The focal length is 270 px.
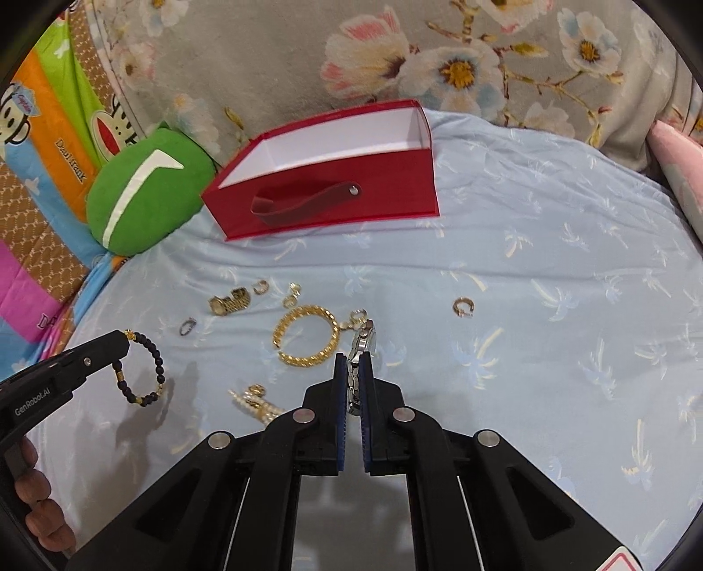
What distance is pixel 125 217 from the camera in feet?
1.44

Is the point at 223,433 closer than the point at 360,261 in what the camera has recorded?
Yes

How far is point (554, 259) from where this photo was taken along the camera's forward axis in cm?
22.9

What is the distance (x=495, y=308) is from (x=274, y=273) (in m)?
0.23

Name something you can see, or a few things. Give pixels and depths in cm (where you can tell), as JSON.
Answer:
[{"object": "dark bead bracelet", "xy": [140, 369]}, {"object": "silver watch", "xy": [362, 346], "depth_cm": 13.6}]

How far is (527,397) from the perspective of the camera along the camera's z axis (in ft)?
0.49

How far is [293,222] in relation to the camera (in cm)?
32.9

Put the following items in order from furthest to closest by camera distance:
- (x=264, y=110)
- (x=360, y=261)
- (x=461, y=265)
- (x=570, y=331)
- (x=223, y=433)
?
(x=264, y=110)
(x=360, y=261)
(x=461, y=265)
(x=570, y=331)
(x=223, y=433)

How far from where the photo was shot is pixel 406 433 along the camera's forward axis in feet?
0.24

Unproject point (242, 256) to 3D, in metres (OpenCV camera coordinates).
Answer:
(-0.152, -0.053, 0.349)

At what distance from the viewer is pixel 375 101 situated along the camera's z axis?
44.3 cm

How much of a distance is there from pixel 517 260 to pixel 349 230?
20.0 cm

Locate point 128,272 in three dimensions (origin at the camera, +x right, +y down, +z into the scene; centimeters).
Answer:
(-49.0, -5.0, 44.3)

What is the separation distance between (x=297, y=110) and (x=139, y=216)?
0.42m

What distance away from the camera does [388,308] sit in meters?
0.23

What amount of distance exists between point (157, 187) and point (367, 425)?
66.1cm

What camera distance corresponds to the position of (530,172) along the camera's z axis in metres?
0.34

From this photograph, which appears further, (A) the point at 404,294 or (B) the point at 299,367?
(A) the point at 404,294
